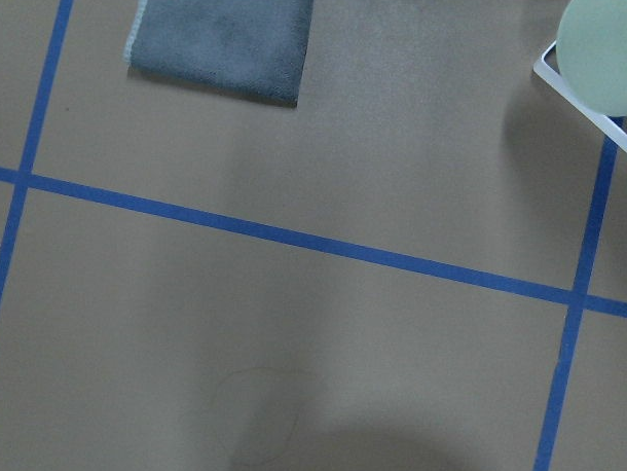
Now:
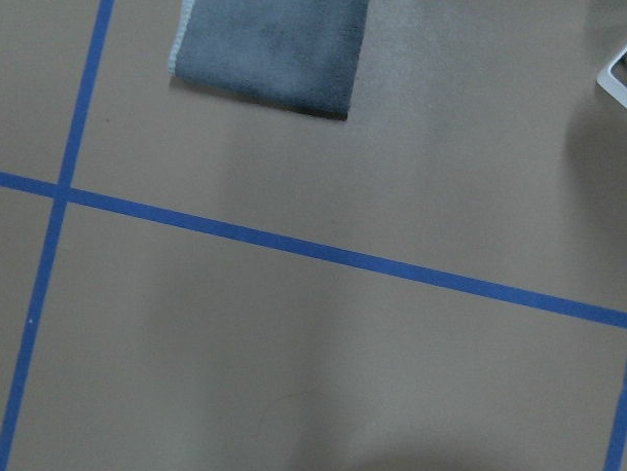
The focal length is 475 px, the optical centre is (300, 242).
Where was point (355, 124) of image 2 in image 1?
[304, 112]
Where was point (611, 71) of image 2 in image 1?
[544, 59]
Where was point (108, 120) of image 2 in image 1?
[68, 109]
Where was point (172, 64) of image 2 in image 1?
[128, 54]
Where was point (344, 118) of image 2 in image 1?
[294, 106]
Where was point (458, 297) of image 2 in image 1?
[403, 276]
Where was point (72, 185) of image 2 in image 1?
[33, 171]
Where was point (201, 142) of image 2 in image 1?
[158, 129]
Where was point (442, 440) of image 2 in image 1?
[389, 413]
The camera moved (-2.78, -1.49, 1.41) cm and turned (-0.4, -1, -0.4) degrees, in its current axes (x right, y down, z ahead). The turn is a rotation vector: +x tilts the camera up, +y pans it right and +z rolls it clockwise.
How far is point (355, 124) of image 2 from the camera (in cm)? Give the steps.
Match in image 1: (304, 112)
Lens distortion: small
Without the rotation = (304, 112) rotated by (0.4, 1, 0.4) degrees = (313, 108)
Parallax in x = 313 - 355 = -42 px
Pixels from centre = 313 - 300 = 13 px
Depth = (focal length × move right - pixels from centre × move ahead) / parallax = (475 × (-2.78) - 13 × 1.41) / (-42) = (-1320.5 - 18.33) / (-42) = -1338.83 / (-42) = 31.9 cm
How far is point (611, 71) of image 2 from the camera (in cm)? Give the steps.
Match in image 1: (544, 59)
Lens distortion: small
Without the rotation = (544, 59) rotated by (0.4, 1, 0.4) degrees = (557, 55)
Parallax in x = 557 - 611 = -54 px
Pixels from centre = 557 - 300 = 257 px
Depth = (focal length × move right - pixels from centre × move ahead) / parallax = (475 × (-2.78) - 257 × 1.41) / (-54) = (-1320.5 - 362.37) / (-54) = -1682.87 / (-54) = 31.2 cm
